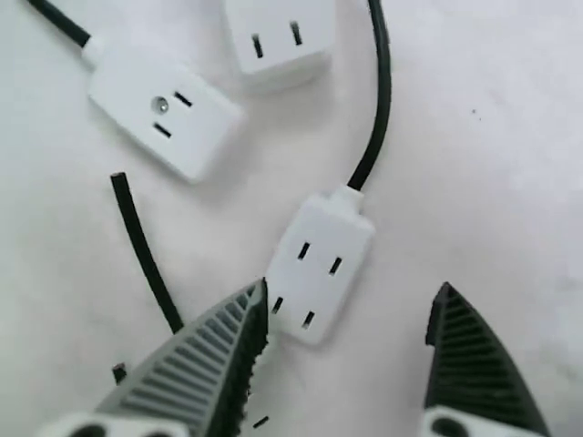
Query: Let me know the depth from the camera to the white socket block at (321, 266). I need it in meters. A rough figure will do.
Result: Roughly 0.16 m.
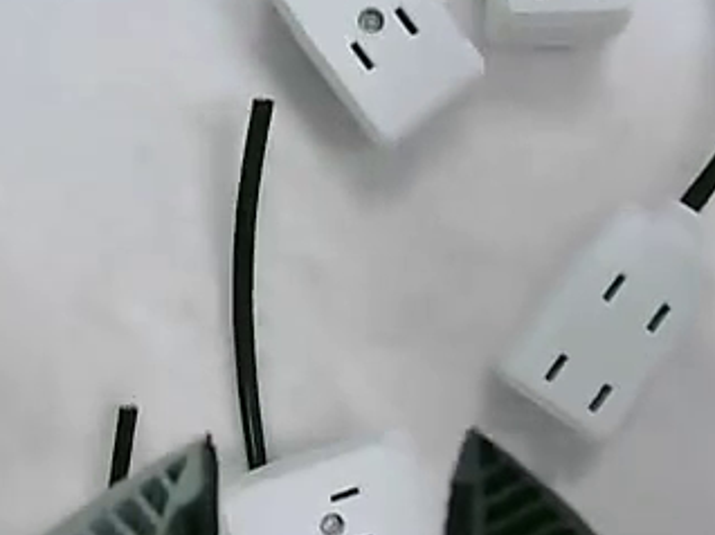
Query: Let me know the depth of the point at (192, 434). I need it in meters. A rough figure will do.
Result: Roughly 0.25 m.
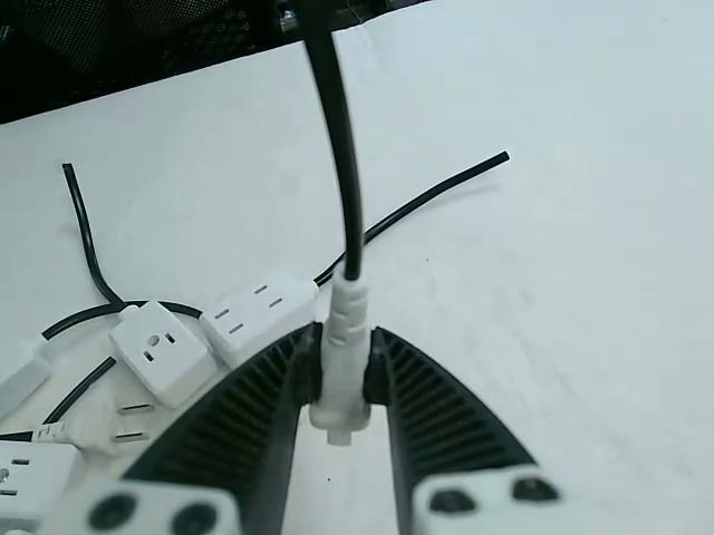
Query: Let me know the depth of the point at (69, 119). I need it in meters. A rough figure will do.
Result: Roughly 0.40 m.
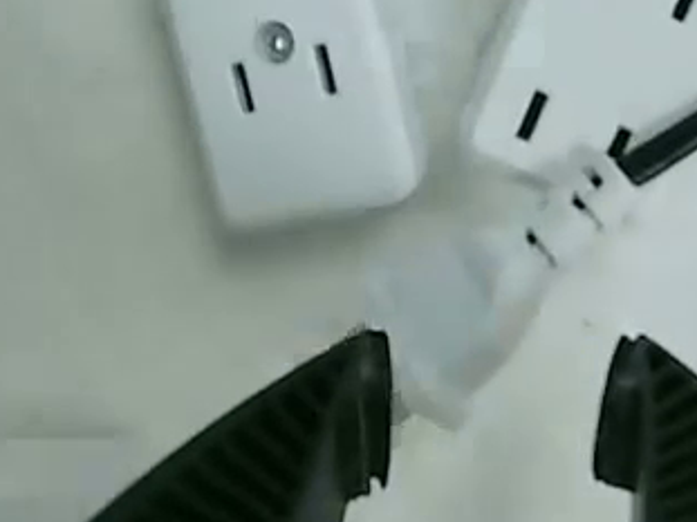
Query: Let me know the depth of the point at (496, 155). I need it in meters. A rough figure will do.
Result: Roughly 0.14 m.
